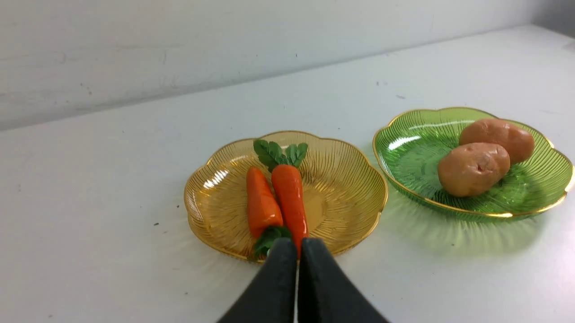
Query: Tell me the distance from the viewpoint to point (133, 97). Give it in m.
Result: 0.754 meters
Query: Depth ordering question: point (75, 255) in front of point (396, 150) relative to the camera? True or false?
Result: true
Query: How far is the amber-yellow plate at (350, 189) from where the picture was taken? Give it in m.
Result: 0.538 meters
